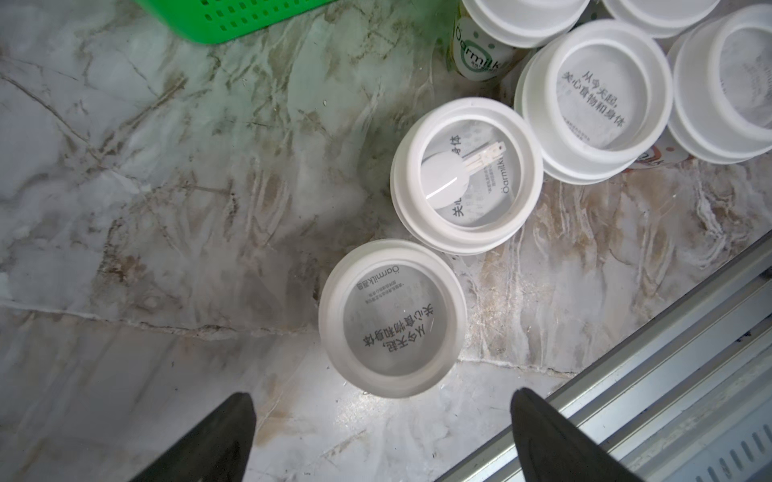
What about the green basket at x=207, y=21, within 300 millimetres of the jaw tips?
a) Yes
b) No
a
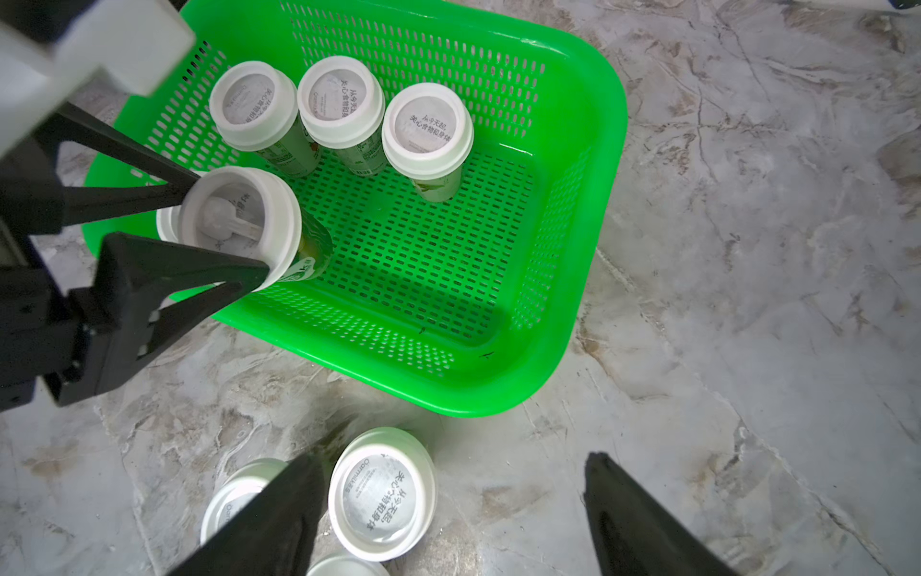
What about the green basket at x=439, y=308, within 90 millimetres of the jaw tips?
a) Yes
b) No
b
